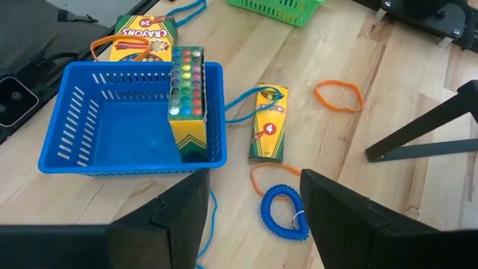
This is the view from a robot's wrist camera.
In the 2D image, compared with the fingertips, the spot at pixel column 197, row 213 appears lower.
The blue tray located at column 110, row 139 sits 22 centimeters from the gripper's fingertips.
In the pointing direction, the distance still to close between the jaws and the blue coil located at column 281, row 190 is 12 centimeters.
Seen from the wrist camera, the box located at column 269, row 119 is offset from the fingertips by 3 centimeters right.
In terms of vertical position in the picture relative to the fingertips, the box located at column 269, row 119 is further up.
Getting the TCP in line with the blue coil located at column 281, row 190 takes 3 centimeters right and 8 centimeters down.
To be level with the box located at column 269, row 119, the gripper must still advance 17 centimeters.
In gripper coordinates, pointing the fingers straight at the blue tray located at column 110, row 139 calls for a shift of 15 centimeters left and 4 centimeters down.
